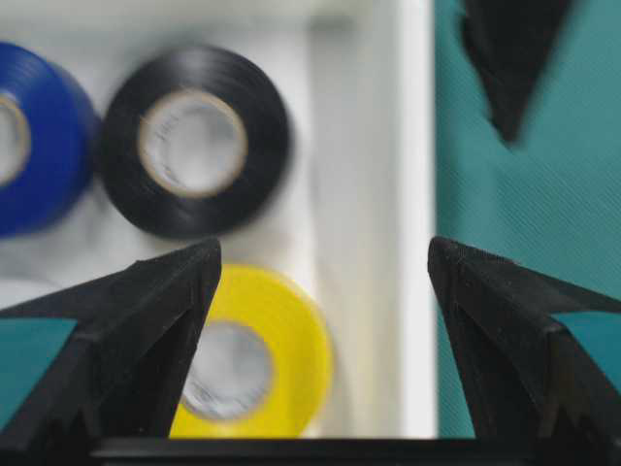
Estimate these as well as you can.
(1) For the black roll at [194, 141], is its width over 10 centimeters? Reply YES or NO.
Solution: NO
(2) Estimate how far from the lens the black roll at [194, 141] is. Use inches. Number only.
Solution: 9
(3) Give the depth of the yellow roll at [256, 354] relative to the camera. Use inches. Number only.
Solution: 9
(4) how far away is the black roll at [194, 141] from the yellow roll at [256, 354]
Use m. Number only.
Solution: 0.08
